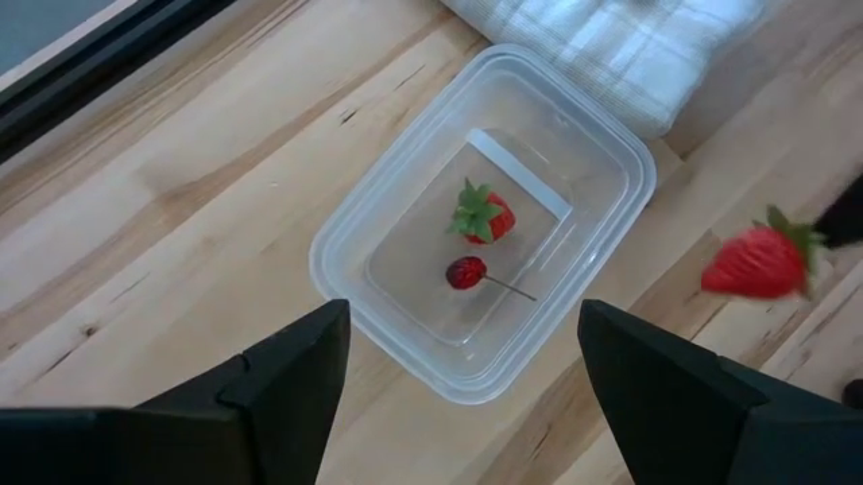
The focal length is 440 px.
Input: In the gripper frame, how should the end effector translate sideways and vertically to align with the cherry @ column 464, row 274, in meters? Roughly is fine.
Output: It's 0.01 meters to the right and 0.05 meters down.
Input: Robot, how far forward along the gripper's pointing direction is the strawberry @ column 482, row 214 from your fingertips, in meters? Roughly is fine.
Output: 0.14 meters from the fingertips.
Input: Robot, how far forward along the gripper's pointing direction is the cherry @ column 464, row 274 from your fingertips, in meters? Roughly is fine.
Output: 0.15 meters from the fingertips.
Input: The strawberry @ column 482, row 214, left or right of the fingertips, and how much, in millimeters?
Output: Best guess: 16 millimeters to the right.
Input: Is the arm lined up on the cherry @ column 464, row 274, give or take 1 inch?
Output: no
